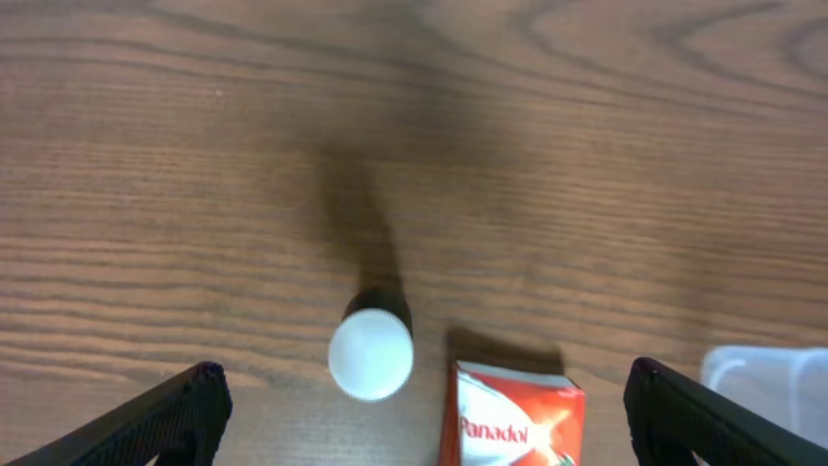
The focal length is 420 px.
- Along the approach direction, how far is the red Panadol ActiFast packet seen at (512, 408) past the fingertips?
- 8.4 centimeters
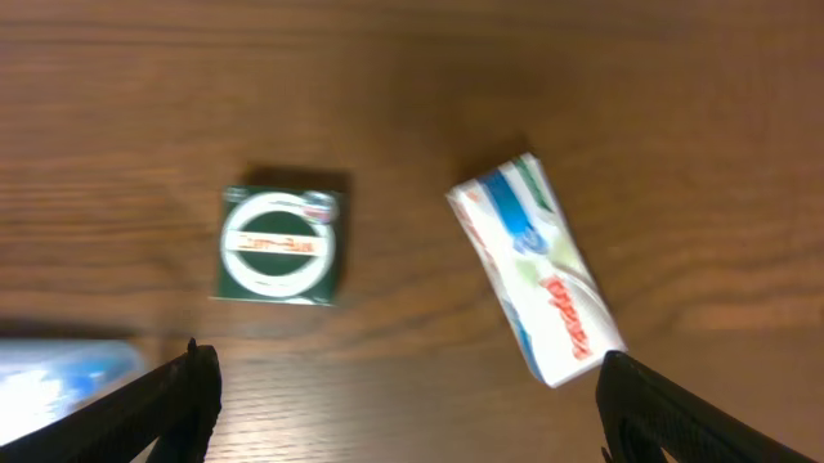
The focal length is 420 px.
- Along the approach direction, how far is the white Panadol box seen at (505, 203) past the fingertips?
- 14.6 centimeters
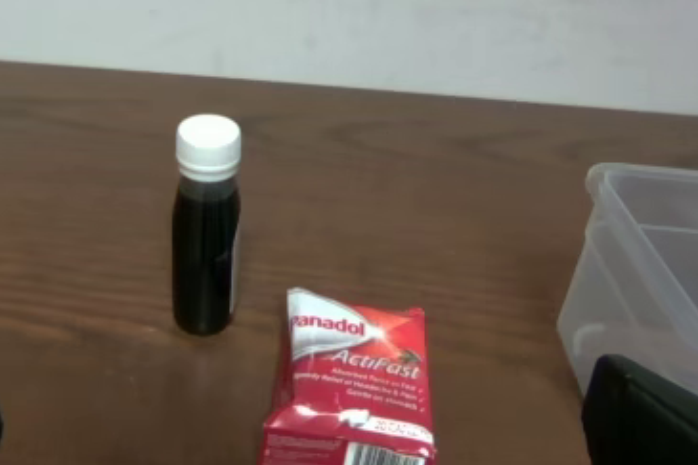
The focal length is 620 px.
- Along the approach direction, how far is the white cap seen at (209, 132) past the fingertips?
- 18.9 centimeters
